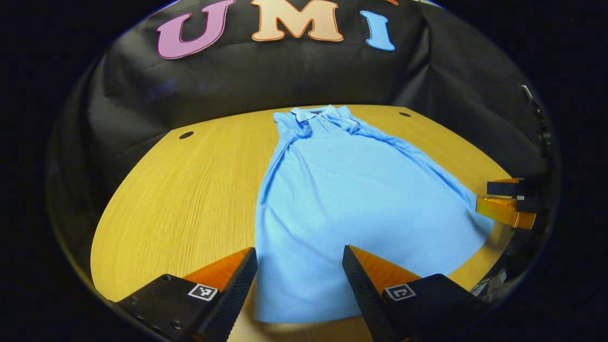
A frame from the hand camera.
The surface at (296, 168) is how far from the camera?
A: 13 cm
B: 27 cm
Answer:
B
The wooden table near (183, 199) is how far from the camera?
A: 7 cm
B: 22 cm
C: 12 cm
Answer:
B
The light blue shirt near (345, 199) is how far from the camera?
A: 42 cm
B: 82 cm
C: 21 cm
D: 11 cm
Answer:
C
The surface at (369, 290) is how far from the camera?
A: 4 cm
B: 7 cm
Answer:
B
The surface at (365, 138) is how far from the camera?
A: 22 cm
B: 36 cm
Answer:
B
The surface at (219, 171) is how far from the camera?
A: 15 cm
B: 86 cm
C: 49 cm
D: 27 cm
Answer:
D
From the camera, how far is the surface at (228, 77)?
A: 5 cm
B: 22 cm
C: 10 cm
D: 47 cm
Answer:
D
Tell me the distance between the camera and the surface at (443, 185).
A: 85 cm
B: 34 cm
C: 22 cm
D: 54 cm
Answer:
C
